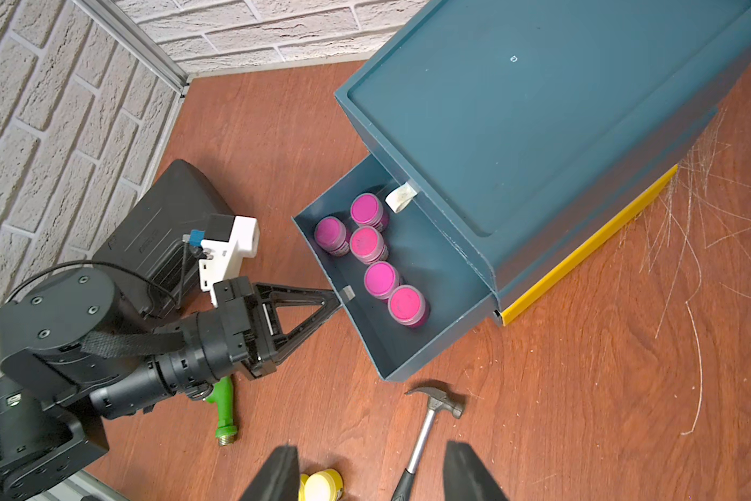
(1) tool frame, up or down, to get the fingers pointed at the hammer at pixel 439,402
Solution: You'd move down.
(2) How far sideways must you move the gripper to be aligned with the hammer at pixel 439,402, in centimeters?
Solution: Around 6.9 cm right.
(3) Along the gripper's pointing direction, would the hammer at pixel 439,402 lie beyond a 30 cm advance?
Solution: no
